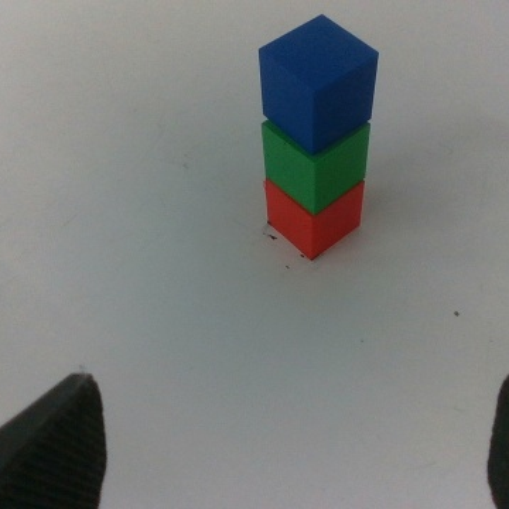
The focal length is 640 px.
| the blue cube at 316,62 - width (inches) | 3.1 |
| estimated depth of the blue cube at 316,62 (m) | 0.355 |
